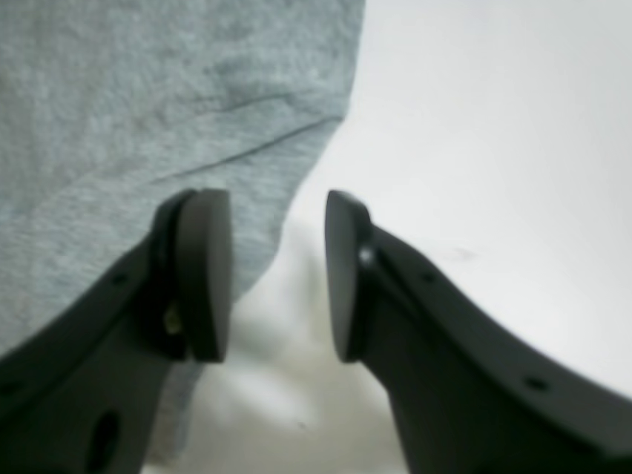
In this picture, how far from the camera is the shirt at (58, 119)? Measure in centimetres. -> 19.8
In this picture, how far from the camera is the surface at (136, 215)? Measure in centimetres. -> 17.9
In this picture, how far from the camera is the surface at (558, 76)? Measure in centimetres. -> 15.9
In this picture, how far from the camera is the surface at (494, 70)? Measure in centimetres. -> 16.3
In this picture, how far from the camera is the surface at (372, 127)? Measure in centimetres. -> 16.8
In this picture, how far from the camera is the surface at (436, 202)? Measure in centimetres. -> 15.8
